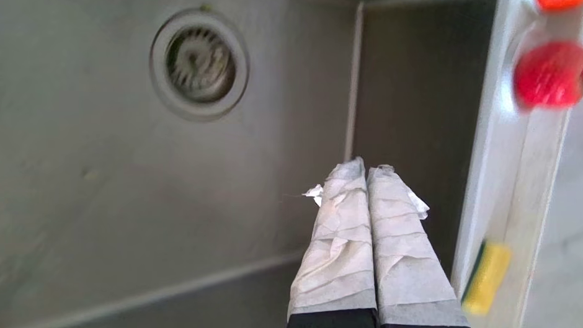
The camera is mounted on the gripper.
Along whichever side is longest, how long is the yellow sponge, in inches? 4.3 in
